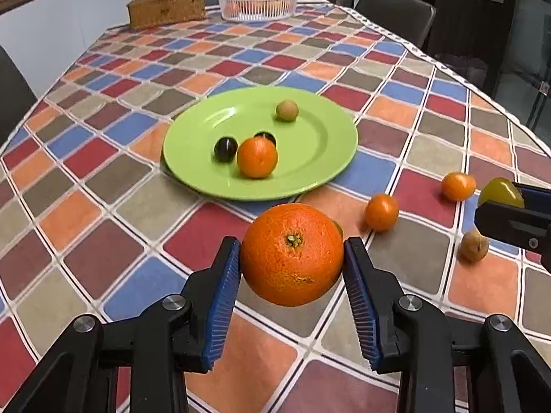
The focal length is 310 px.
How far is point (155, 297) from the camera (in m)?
0.208
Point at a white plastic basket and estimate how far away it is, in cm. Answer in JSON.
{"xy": [262, 3], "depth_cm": 81.7}
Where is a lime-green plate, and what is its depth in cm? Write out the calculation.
Location: (319, 144)
Edges: (164, 143), (356, 143)
Size in pixels = 356 − 164 = 192 px
True size ≈ 21.4 cm
Distance from the camera = focal length × true size ÷ size in pixels = 310 × 21.4 ÷ 192 = 34.6 cm
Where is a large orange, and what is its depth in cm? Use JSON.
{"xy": [293, 245], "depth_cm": 10.3}
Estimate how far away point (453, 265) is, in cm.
23.1
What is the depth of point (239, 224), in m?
0.269
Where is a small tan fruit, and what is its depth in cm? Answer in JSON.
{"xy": [288, 110], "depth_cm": 37.9}
